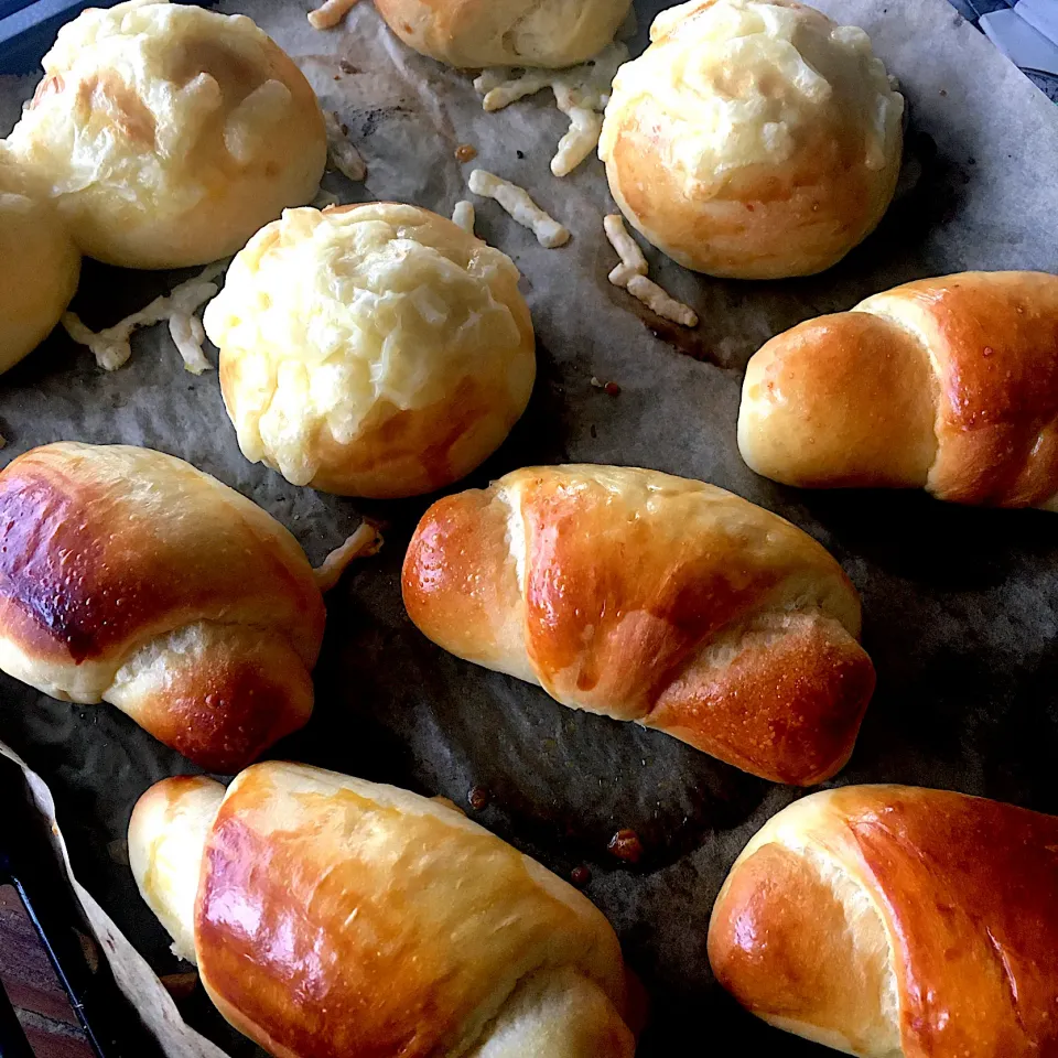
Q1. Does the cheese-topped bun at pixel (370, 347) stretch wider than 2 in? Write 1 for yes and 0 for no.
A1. 1

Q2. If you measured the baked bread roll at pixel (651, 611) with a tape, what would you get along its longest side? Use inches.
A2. 4.3 in

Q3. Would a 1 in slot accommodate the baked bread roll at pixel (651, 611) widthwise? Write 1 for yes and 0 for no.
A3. 0

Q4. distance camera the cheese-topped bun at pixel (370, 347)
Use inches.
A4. 14.5 in

